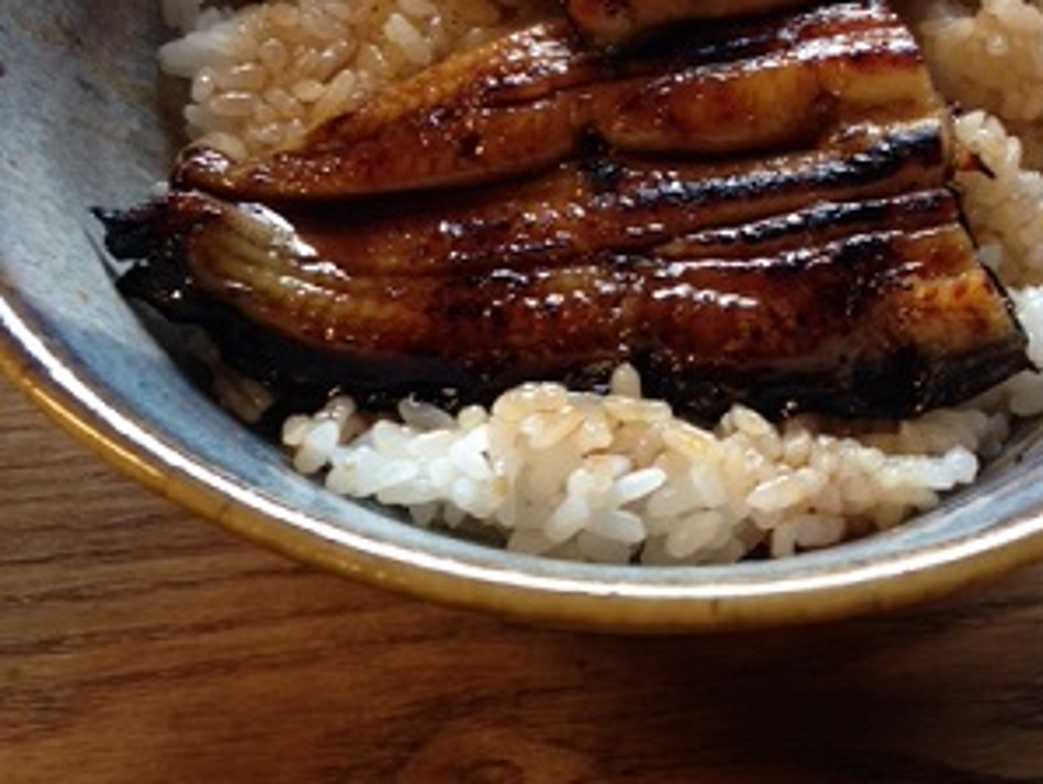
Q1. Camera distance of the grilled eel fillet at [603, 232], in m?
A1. 0.388 metres

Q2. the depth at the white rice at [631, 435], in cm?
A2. 37.1 centimetres

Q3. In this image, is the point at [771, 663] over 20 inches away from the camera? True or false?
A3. false

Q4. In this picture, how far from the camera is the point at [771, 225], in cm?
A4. 38.6 centimetres

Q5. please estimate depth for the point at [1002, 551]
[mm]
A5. 333 millimetres

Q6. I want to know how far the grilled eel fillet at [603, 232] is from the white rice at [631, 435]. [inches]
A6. 1.3 inches

